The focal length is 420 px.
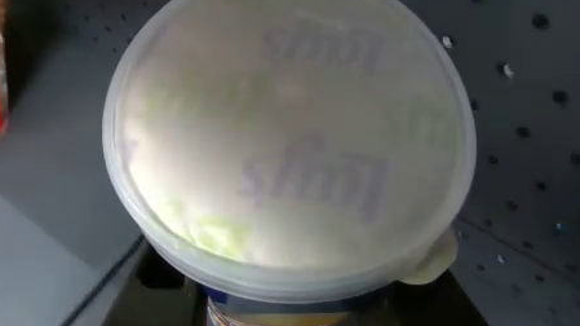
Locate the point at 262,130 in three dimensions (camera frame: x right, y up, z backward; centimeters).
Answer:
(-0.5, 0.6, -7.6)

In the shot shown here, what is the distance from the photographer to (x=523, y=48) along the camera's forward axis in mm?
203

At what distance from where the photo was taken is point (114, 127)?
0.074 m

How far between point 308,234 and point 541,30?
174 millimetres

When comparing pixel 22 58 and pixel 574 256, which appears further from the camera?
pixel 22 58

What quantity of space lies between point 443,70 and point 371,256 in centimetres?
4.1

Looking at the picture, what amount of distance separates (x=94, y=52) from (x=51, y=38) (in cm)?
4.8

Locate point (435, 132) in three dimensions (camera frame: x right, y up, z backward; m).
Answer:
(0.026, 0.005, -0.082)

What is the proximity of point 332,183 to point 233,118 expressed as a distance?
0.021m

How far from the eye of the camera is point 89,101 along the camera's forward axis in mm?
368

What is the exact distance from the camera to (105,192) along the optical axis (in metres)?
0.325

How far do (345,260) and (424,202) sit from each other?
1.8 centimetres

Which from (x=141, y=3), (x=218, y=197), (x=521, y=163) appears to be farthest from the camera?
(x=141, y=3)

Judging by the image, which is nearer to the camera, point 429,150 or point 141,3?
point 429,150

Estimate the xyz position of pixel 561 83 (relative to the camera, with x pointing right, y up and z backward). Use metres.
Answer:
(0.118, 0.035, -0.205)

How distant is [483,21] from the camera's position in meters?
0.204

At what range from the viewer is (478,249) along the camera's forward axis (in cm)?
30.5

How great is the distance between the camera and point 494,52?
21.1 cm

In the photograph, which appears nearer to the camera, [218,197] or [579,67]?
[218,197]

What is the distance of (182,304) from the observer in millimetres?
77

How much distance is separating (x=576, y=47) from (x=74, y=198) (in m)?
0.322

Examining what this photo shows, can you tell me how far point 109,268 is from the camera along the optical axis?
294 millimetres

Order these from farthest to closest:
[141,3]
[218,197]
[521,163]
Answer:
[141,3] → [521,163] → [218,197]
